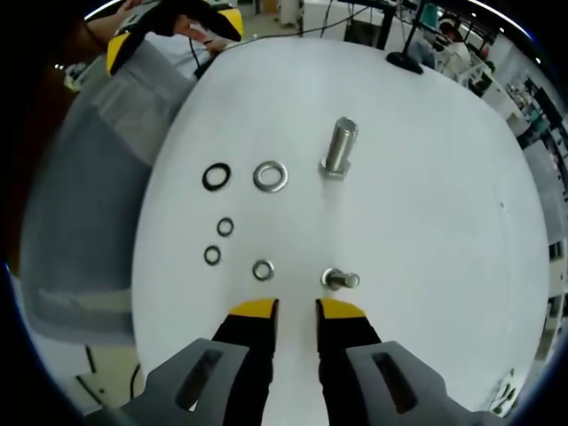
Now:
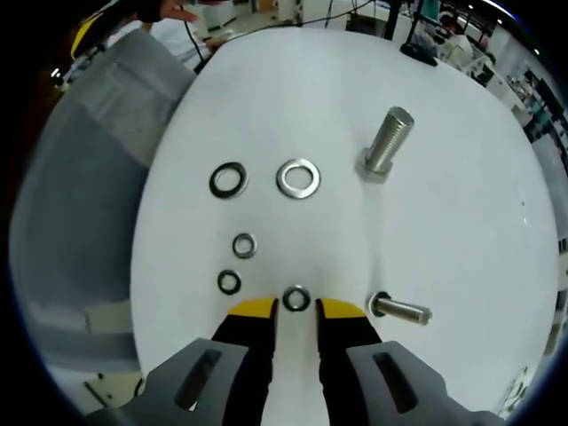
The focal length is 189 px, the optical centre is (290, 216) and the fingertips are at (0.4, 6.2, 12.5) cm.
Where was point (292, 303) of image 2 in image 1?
[259, 273]
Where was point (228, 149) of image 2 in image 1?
[218, 151]
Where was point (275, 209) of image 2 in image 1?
[252, 200]
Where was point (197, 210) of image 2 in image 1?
[191, 200]
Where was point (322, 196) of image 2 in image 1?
[289, 190]
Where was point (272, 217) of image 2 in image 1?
[248, 206]
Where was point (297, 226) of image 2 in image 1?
[268, 213]
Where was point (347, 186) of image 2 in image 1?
[310, 183]
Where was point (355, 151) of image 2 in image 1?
[320, 153]
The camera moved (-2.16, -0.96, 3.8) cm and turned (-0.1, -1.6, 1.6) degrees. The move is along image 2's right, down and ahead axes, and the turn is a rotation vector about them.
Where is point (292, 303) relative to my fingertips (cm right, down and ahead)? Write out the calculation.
Match in image 1: (259, 273)
Lens distortion: too large to triangulate
Depth ≈ 12.2 cm
Right of the camera ≈ 0.2 cm
Down from the camera ≈ 6.1 cm
From the fingertips = (right, down, depth) - fingertips = (0.2, 6.1, 12.2) - (0.4, 6.2, 12.5) = (-0.2, -0.1, -0.3) cm
Between the fingers? yes
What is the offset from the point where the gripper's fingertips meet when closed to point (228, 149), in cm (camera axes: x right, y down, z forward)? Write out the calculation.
Match in image 1: (218, 151)
Lens distortion: small
With the camera's turn undone = (218, 151) rotated by (0.1, 1.6, -1.6) degrees = (222, 153)
Shift in x = 222 - 228 = -6 px, too small to triangulate
Depth ≈ 16.2 cm
Right of the camera ≈ -5.8 cm
Down from the camera ≈ -6.3 cm
From the fingertips = (right, down, depth) - fingertips = (-5.8, -6.3, 16.2) - (0.4, 6.2, 12.5) = (-6.2, -12.5, 3.7) cm
Between the fingers? no
